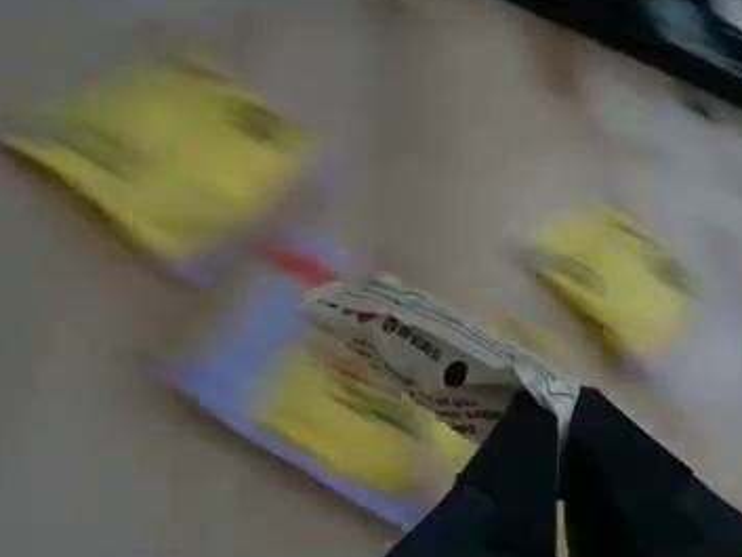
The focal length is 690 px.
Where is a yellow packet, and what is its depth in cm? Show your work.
Position in the image: (162, 141)
Endpoints: (88, 88), (258, 216)
Apparent span = √((258 - 88)² + (216 - 88)²) = 213 px
Real span ≈ 7.2 cm
Depth = focal length × real span / apparent span = 690 × 7.2 / 213 = 23.3 cm
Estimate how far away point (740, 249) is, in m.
0.389
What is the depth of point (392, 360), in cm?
12.8
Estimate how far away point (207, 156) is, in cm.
22.7
